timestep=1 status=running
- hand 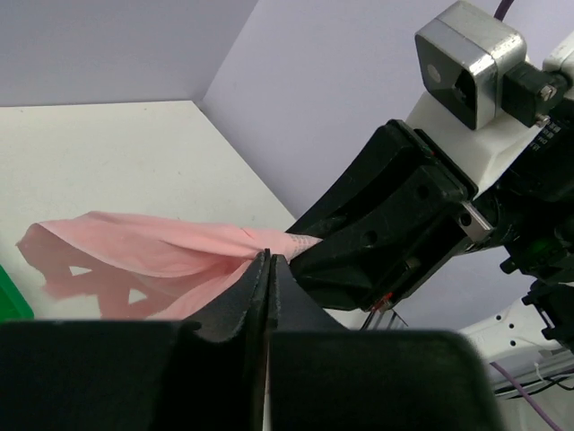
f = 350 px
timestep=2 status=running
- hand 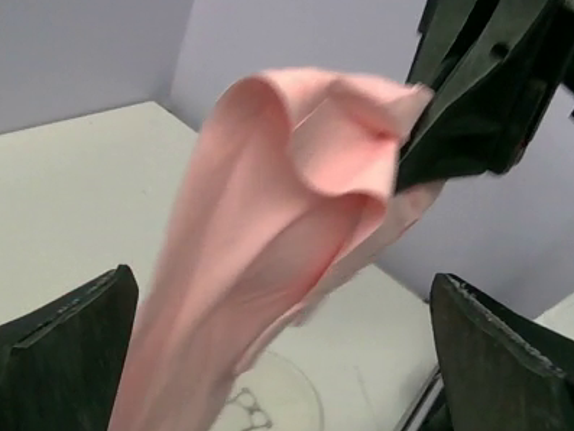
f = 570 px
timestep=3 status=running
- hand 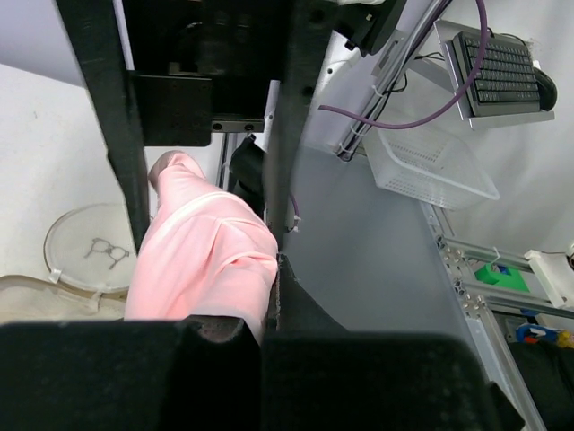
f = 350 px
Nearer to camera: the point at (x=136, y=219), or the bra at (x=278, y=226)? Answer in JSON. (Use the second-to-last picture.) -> {"answer": "bra at (x=278, y=226)"}
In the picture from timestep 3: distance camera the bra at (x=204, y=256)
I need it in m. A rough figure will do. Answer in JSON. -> {"answer_m": 0.12}
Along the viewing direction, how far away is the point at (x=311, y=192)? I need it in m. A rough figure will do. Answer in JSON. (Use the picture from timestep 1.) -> {"answer_m": 0.88}
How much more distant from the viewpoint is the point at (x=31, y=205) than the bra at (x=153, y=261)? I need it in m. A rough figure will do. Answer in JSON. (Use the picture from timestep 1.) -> {"answer_m": 0.33}
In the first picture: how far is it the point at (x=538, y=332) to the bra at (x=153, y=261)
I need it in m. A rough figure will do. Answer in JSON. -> {"answer_m": 0.50}
